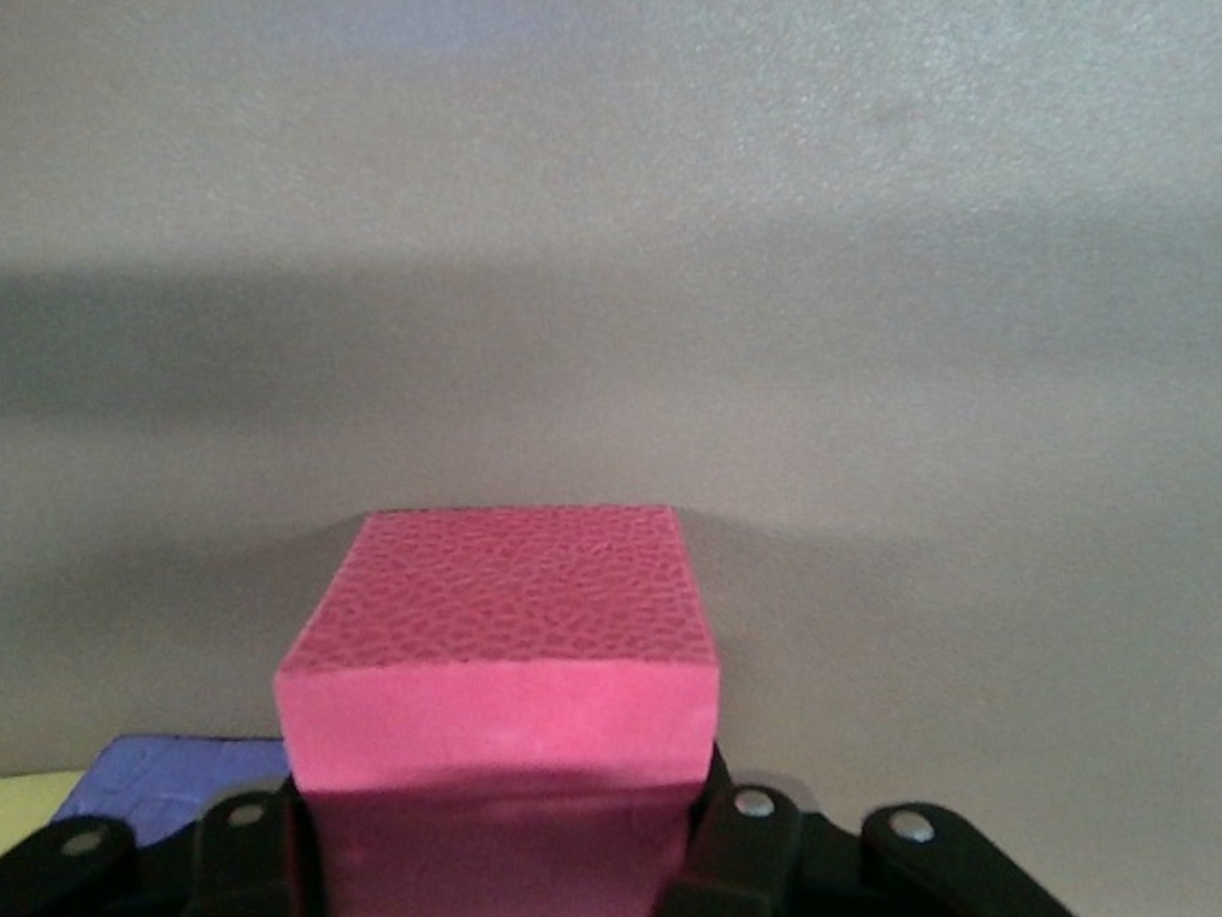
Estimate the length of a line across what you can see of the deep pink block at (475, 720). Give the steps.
Actual size ≈ 5.5 cm
Edges: (281, 720), (716, 720)
Size in the image = 716 − 281 = 435 px
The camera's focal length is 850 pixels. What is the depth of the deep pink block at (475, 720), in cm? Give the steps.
Distance from the camera = focal length × actual size ÷ size in the image = 850 × 5.5 ÷ 435 = 10.7 cm
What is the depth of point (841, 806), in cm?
18.5
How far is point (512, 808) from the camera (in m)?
0.109
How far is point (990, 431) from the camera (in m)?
0.164
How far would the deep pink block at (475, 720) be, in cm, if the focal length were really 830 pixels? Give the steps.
Distance from the camera = focal length × actual size ÷ size in the image = 830 × 5.5 ÷ 435 = 10.5 cm
